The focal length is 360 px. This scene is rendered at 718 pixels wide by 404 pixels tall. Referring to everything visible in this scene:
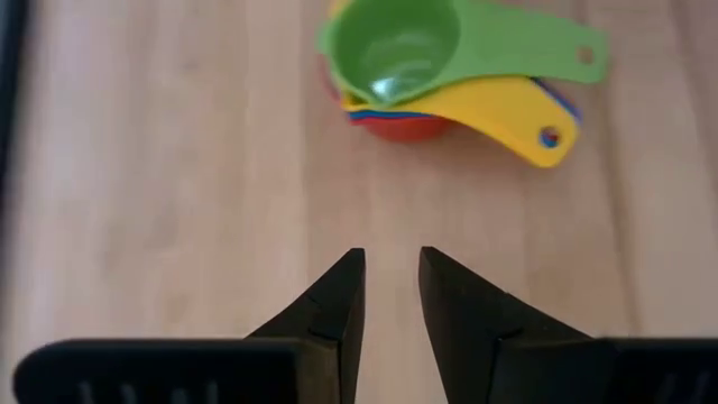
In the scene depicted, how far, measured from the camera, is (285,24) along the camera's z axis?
28.6 centimetres

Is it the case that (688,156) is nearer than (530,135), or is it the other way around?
(530,135)

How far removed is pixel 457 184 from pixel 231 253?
0.168 meters

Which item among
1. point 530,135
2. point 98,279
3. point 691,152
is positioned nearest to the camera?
point 530,135

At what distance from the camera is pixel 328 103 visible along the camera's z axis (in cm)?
26.4

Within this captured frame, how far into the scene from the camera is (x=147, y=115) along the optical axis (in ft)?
1.030

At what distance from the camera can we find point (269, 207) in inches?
10.42

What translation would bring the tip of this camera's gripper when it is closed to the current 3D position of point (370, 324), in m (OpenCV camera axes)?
(-0.004, 0.057, 0.121)

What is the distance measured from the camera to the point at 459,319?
0.245ft

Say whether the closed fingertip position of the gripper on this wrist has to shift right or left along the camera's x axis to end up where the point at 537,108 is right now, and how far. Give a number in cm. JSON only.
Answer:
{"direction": "right", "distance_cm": 7.4}

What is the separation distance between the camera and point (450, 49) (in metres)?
0.184

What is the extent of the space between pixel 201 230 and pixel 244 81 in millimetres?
123

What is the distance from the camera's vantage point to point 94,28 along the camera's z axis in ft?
1.152

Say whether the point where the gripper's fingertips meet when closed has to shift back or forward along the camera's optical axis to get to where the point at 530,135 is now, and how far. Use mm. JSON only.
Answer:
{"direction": "forward", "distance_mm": 64}

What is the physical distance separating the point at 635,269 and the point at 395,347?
0.141 metres

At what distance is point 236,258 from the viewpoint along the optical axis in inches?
10.48

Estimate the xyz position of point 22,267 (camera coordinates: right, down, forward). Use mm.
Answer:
(-309, 57, 328)

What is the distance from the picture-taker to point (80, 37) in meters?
0.355

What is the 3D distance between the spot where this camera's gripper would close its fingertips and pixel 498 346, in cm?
5.2

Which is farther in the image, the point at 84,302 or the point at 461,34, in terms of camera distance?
the point at 84,302

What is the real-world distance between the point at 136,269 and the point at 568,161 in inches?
12.74

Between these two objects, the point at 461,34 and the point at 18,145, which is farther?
the point at 18,145

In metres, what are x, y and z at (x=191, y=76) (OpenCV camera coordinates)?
(-0.145, -0.109, 0.306)

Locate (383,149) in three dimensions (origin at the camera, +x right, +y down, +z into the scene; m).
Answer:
(0.014, -0.038, 0.246)

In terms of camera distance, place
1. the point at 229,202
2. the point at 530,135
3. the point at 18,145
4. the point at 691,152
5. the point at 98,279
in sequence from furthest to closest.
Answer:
1. the point at 18,145
2. the point at 98,279
3. the point at 229,202
4. the point at 691,152
5. the point at 530,135

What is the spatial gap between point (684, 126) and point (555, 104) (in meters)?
0.090

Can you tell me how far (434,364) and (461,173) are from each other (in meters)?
0.117
